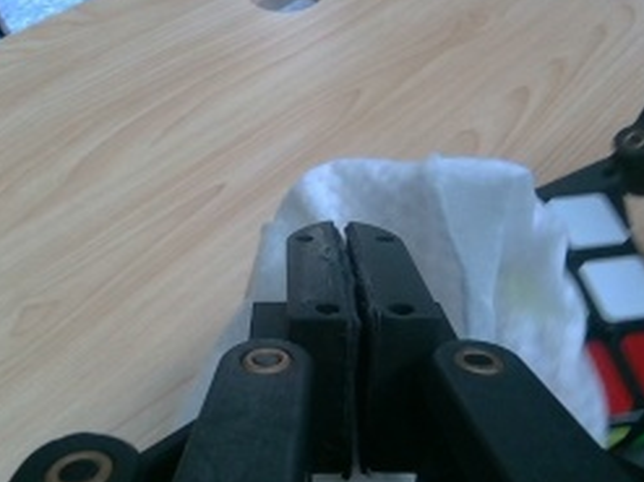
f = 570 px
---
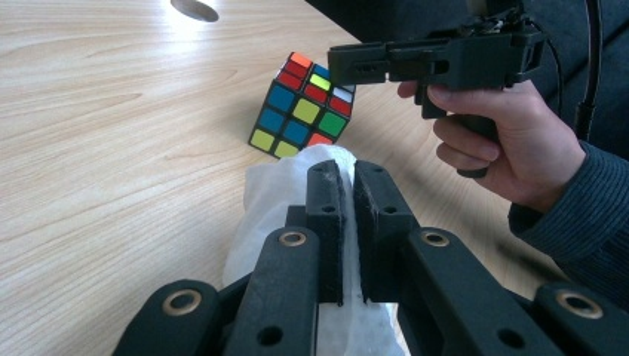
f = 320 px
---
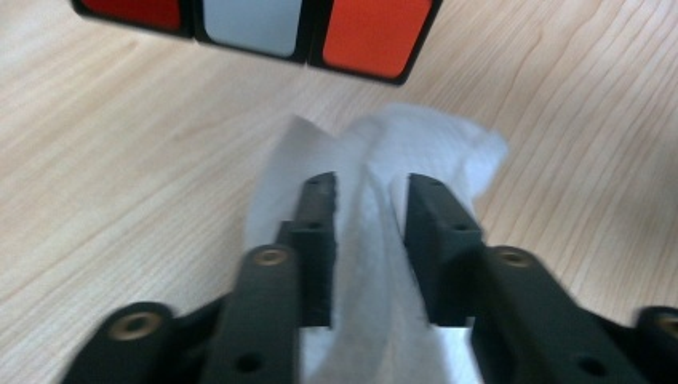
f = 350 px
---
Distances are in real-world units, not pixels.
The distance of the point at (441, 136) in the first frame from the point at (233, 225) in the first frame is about twelve centimetres.
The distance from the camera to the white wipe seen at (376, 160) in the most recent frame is sixteen centimetres.
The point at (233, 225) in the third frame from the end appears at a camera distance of twenty-six centimetres.
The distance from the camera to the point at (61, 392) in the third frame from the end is twenty-one centimetres.
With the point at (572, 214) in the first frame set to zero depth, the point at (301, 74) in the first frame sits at nineteen centimetres.
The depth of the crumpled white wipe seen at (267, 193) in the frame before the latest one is thirteen centimetres.
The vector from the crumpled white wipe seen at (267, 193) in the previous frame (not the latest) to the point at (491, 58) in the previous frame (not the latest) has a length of sixteen centimetres.
